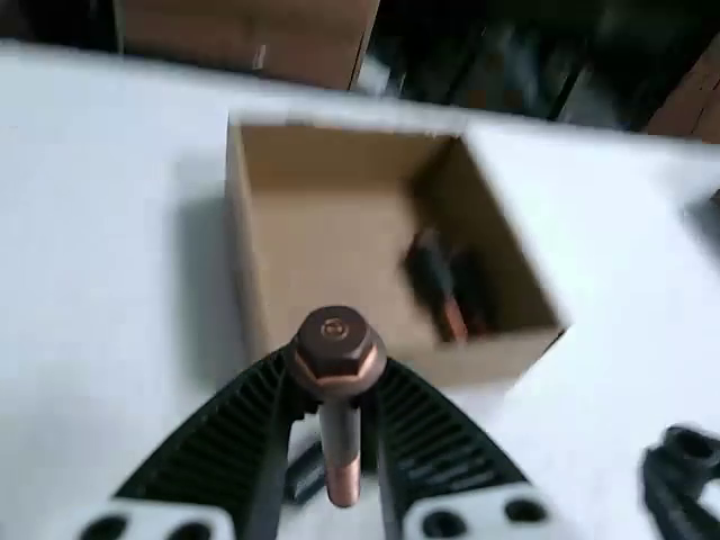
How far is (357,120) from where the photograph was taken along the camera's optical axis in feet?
1.263

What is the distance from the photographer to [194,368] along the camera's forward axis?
0.242m

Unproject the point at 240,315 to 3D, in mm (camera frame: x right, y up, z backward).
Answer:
(-57, -26, -262)

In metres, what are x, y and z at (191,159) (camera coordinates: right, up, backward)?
(-0.099, 0.065, -0.316)

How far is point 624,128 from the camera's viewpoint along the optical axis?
1.798 meters

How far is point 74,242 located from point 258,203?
10.0 centimetres

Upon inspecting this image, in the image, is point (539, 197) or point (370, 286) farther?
point (539, 197)

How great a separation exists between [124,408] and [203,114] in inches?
7.89

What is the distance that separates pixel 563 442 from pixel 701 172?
0.345 meters

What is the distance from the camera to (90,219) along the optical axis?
10.72 inches

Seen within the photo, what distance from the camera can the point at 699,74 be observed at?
1434 millimetres

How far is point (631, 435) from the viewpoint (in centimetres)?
28.7

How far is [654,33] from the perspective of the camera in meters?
1.871

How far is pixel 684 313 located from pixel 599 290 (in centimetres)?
6.8

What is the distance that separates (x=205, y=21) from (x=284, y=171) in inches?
30.35

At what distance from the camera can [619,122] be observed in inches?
71.29

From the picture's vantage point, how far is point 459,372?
0.827 feet

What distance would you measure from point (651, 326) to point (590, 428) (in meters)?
0.103

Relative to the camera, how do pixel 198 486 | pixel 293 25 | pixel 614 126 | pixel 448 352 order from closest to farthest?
pixel 198 486 → pixel 448 352 → pixel 293 25 → pixel 614 126

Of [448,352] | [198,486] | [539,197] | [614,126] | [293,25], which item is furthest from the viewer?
[614,126]

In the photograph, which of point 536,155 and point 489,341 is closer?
point 489,341

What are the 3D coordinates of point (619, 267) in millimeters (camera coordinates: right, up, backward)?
(192, -2, -368)

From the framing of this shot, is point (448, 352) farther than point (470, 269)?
No
